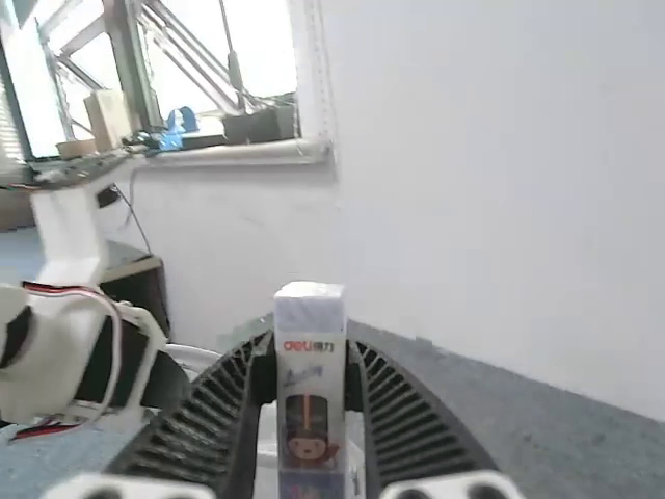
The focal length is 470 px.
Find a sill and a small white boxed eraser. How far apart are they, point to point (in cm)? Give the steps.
Sill: pixel (239, 151), depth ~ 71.3 cm
Small white boxed eraser: pixel (309, 307), depth ~ 11.5 cm
Offset in the image plane ~ 22.1 cm
Depth offset = 71.3 - 11.5 = 59.8 cm
Distance = sqrt(offset in the image plane**2 + depth offset**2) = sqrt(22.1**2 + 59.8**2) = 63.8 cm
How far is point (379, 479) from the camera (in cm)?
7.8
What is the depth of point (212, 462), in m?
0.081
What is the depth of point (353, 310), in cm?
67.4
